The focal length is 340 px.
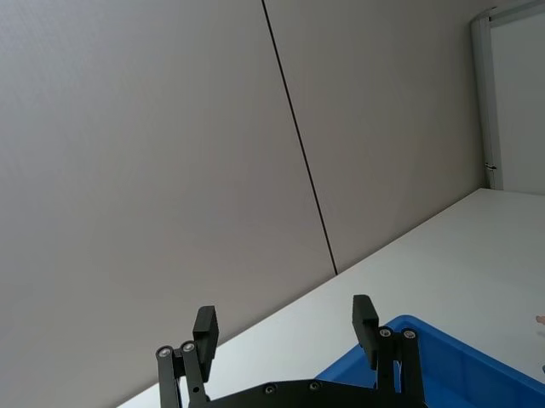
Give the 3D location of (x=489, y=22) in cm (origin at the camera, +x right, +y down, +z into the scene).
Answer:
(41.0, -33.8, 63.3)

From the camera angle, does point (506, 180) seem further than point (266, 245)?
Yes

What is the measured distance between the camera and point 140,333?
474 mm

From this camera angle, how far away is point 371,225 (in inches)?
25.40

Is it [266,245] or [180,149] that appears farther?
[266,245]

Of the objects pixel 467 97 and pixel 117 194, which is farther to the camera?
pixel 467 97

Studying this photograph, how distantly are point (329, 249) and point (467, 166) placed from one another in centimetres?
39.7

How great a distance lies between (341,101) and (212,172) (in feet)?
0.82

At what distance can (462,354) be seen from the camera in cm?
30.5

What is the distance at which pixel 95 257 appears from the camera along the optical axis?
1.415ft

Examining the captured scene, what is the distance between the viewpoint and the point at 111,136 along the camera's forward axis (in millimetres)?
418

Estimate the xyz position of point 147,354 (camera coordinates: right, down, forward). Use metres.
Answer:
(-0.182, 0.224, 0.481)

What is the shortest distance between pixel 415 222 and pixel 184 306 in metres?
0.48

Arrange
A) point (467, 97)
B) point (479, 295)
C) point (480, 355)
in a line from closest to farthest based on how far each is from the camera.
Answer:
point (480, 355) < point (479, 295) < point (467, 97)

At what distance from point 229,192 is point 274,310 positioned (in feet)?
0.73

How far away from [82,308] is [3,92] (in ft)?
0.89

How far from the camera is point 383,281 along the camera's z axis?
1.784 feet

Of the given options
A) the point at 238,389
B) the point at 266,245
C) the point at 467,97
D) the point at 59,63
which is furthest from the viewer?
the point at 467,97

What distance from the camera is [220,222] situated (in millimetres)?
505

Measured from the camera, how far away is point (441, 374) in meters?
0.34

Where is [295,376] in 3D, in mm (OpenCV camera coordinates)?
(26, 223, 417)

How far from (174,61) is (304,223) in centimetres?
31.7

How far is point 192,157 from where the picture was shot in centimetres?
46.9
